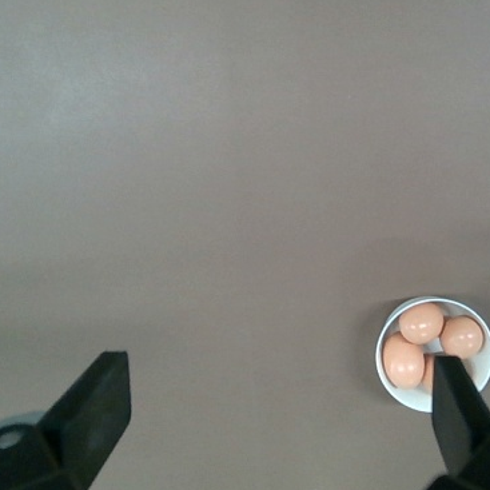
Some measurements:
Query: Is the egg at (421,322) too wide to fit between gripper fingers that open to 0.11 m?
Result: No
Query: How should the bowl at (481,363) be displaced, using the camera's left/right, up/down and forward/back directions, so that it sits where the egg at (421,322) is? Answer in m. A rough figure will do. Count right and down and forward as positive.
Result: -0.06, -0.05, -0.01
